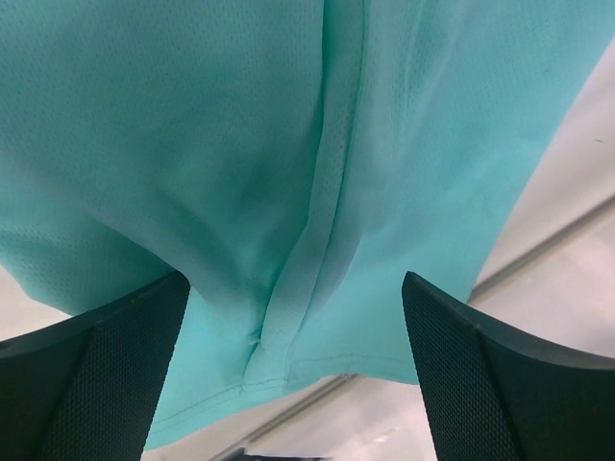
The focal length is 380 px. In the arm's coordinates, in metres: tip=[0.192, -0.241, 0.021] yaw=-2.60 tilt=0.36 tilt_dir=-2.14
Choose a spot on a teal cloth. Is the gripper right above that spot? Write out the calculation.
Teal cloth: at (298, 153)
Going straight down, the gripper lands at: (292, 276)
Gap right in the image ~ 0.006 m
Gap up in the image ~ 0.050 m
Image right, in the arm's axes = (cos(yaw), sin(yaw)) = (cos(-2.60), sin(-2.60)) = (-0.857, -0.516)
Image up, in the arm's axes = (-sin(yaw), cos(yaw)) = (0.516, -0.857)
Move = gap right * image right + gap up * image up = 0.006 * (-0.857, -0.516) + 0.050 * (0.516, -0.857) = (0.021, -0.046) m
Target = tip + move = (0.192, -0.241) + (0.021, -0.046) = (0.213, -0.287) m
Length of the move = sqrt(0.021**2 + (-0.046)**2) = 0.051 m
Lined up (within 0.02 m)? 0.051 >= 0.02, so no
